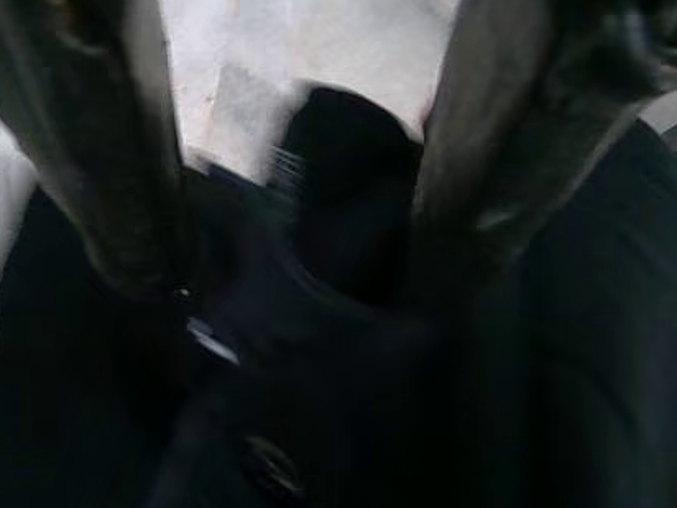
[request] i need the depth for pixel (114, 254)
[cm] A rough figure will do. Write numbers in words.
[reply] eight centimetres
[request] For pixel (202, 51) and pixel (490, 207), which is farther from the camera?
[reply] pixel (202, 51)
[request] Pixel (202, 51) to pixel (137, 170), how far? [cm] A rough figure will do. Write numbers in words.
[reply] seventy-seven centimetres
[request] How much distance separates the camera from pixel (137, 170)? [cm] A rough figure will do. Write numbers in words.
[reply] seven centimetres
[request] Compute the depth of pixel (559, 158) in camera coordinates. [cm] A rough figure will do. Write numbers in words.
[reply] seven centimetres
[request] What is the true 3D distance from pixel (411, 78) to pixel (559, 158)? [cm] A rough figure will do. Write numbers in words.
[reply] seventy-four centimetres
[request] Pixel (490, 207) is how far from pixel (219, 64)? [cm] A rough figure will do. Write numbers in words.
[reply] seventy-six centimetres
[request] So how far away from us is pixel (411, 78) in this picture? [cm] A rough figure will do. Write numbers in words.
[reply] seventy-nine centimetres
